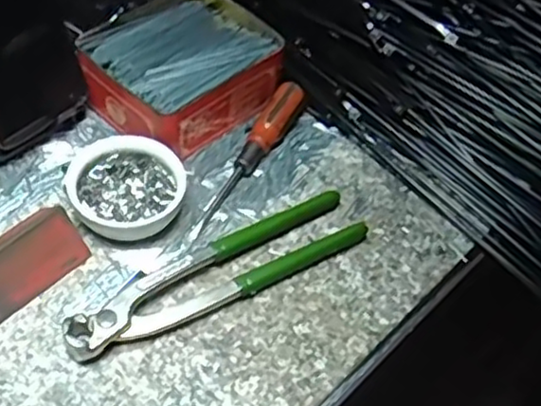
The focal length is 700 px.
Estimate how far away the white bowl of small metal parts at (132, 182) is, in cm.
44.5
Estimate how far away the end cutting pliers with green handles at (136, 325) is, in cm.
42.0
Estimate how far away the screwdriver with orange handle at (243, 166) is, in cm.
47.2
